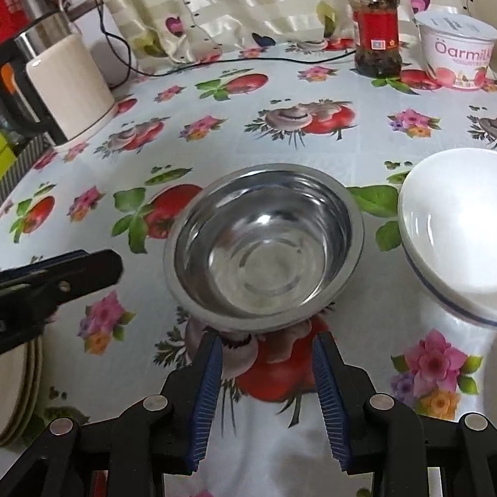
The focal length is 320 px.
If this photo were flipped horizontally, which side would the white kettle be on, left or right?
right
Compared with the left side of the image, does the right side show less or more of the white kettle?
less
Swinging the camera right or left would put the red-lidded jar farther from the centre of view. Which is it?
left
